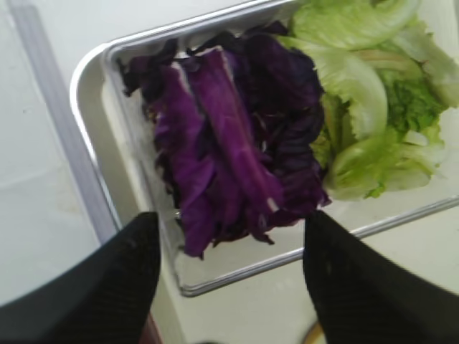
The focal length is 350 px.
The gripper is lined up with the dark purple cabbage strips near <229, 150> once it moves 0.0cm to the left and 0.4cm up.
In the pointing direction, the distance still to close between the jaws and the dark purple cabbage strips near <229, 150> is 7.3cm.
